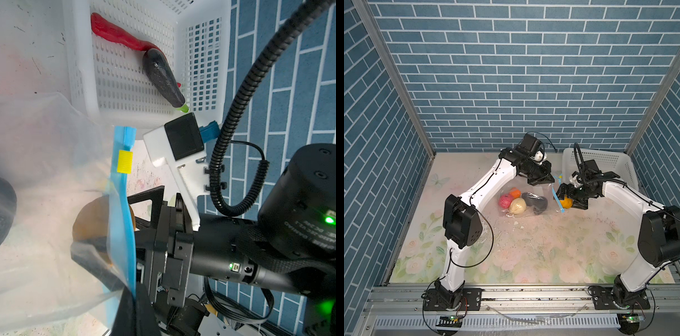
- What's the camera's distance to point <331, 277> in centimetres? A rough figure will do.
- roughly 15 centimeters
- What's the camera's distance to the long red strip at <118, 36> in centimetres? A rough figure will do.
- roughly 30 centimeters
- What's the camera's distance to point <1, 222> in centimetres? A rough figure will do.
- roughly 19 centimeters
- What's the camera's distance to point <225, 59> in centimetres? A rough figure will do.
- roughly 44 centimeters
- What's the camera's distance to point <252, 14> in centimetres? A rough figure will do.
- roughly 51 centimeters
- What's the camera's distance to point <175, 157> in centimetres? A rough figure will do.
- roughly 15 centimeters
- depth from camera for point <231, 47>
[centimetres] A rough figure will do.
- roughly 54 centimeters
